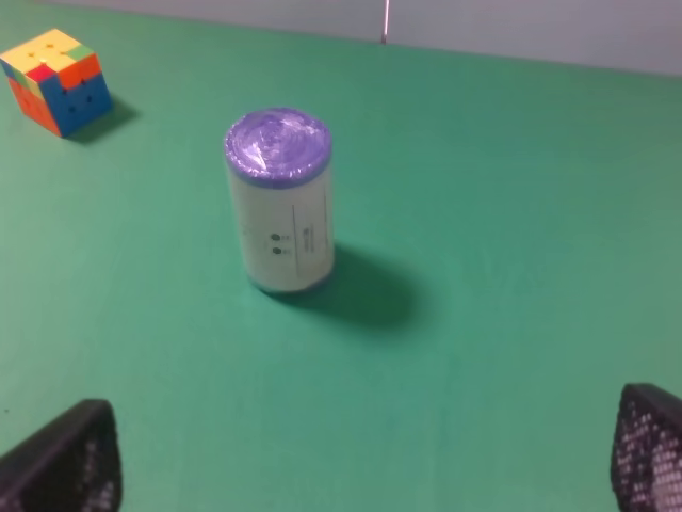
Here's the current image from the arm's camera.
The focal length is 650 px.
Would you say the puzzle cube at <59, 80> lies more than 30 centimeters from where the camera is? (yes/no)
yes
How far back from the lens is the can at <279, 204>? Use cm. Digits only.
37.3
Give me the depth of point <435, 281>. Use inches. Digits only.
18.2
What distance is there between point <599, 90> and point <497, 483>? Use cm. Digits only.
41.1
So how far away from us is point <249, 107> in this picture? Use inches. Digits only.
23.3
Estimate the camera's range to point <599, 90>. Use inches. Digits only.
24.4
